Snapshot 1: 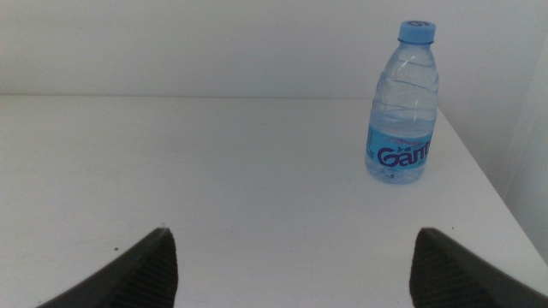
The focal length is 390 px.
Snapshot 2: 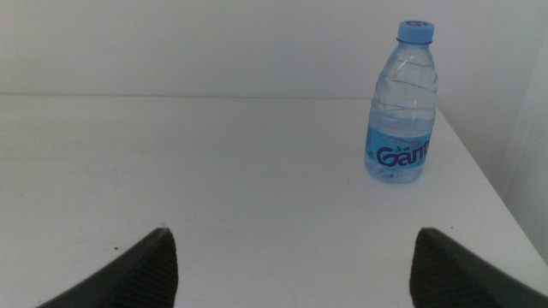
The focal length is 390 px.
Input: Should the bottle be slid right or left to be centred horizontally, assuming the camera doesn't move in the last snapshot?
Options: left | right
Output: left
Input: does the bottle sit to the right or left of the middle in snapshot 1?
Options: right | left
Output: right
